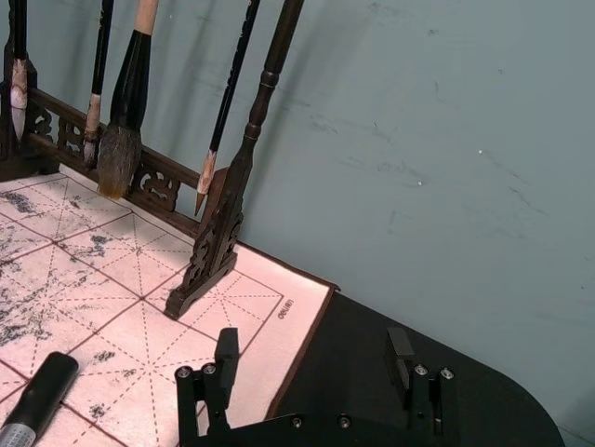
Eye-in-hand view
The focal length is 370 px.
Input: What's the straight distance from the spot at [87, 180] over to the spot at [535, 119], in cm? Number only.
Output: 49.7
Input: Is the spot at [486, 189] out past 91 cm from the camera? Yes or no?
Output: No.
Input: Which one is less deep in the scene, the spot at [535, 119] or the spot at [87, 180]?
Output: spot at [535, 119]
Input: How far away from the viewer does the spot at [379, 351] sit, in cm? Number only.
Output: 36.6
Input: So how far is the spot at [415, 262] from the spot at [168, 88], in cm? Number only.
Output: 34.4
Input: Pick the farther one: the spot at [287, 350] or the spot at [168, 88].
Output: spot at [168, 88]
